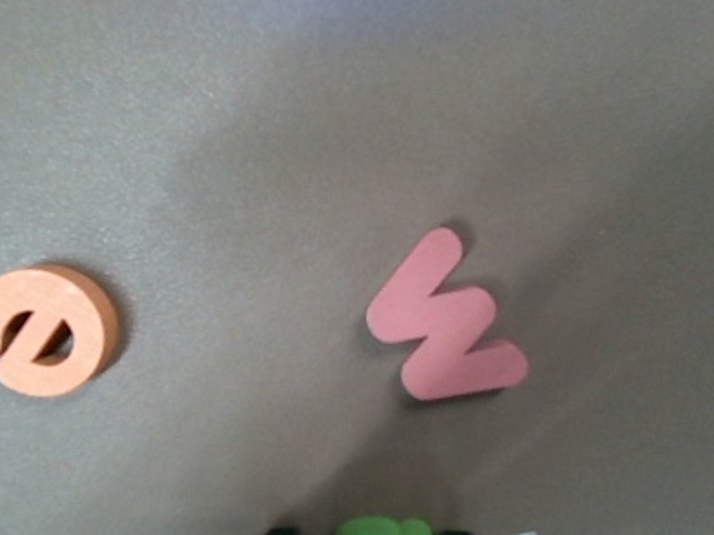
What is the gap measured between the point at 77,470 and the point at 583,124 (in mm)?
129

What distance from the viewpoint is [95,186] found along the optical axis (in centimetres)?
14.6

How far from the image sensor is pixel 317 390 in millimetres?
151

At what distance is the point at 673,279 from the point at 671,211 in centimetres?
1.4

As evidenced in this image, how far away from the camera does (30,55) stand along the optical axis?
0.471 ft

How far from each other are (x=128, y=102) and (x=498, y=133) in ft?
0.240

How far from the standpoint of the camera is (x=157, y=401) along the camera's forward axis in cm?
15.2

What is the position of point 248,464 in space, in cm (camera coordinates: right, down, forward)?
(-2.3, 4.3, 15.3)

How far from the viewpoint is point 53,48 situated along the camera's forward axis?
0.143 meters

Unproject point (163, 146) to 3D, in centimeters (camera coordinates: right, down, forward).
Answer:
(-3.8, -2.4, 14.5)

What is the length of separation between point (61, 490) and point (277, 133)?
8.9cm

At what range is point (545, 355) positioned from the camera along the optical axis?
149 mm

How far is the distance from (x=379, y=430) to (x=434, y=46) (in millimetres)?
80

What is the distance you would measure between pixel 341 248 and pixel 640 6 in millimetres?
77

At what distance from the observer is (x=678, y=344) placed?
14.8 centimetres

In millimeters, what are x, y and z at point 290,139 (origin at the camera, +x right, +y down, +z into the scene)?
(-13, -25, 144)

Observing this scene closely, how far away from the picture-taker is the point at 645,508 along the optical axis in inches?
6.03

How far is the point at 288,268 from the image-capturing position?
5.81 inches
